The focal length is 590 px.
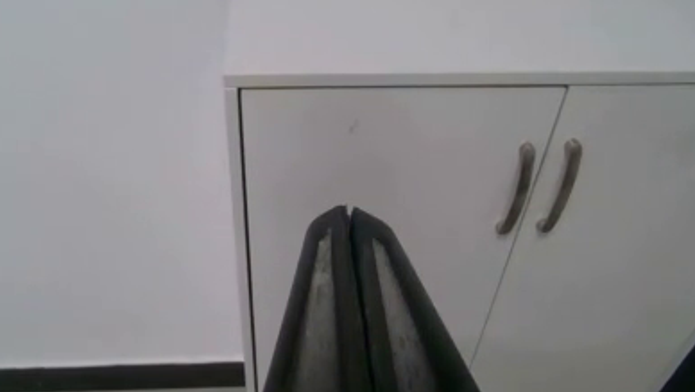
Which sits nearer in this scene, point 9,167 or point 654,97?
point 654,97

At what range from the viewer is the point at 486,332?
0.557 m

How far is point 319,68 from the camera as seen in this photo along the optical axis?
370 millimetres

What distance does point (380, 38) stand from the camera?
1.366ft

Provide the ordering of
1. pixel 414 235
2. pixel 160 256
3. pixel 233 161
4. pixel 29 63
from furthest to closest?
1. pixel 160 256
2. pixel 29 63
3. pixel 414 235
4. pixel 233 161

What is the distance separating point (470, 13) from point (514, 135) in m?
0.108

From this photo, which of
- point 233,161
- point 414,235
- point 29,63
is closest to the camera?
point 233,161

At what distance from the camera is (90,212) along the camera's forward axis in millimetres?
708

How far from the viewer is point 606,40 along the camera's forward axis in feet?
1.452

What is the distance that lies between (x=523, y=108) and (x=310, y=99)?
0.143 metres

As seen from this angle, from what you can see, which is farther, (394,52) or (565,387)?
(565,387)

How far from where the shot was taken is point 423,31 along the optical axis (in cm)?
43.1

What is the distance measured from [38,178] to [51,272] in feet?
0.514

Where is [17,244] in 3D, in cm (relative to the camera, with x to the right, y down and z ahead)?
(-42.5, 6.1, 72.6)

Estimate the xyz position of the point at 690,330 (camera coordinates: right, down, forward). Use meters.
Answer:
(0.331, 0.132, 0.588)

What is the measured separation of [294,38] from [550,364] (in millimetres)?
414

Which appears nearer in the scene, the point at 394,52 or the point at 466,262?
the point at 394,52

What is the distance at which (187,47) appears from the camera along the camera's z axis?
0.603m

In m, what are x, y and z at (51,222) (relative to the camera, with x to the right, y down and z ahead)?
(-0.370, 0.033, 0.711)

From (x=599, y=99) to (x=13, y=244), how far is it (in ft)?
2.241

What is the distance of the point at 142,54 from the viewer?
0.603 m

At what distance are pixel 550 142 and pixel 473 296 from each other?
158 mm

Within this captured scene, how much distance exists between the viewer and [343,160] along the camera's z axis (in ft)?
1.336
